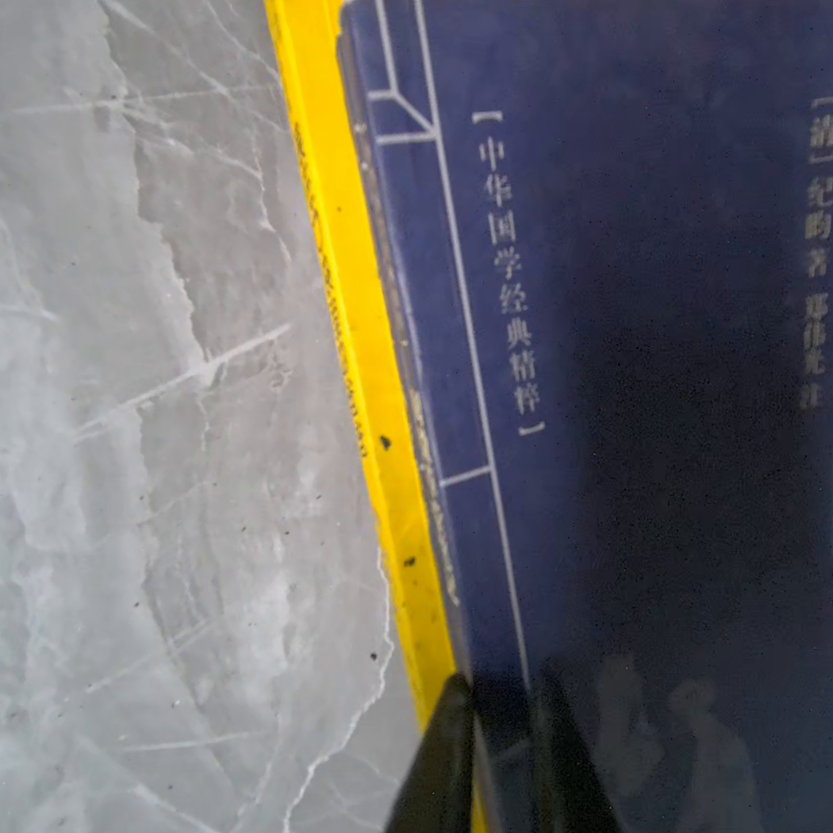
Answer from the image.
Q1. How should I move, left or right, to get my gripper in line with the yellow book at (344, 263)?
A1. Left

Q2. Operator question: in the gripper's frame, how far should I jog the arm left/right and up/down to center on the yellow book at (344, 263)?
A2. Left: 2.5 centimetres; up: 6.6 centimetres

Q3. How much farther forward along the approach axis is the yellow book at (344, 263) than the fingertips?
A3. 2.9 centimetres

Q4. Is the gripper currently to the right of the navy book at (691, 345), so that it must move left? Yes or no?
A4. No

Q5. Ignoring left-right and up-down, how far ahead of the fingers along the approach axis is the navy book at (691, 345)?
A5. 2.6 centimetres

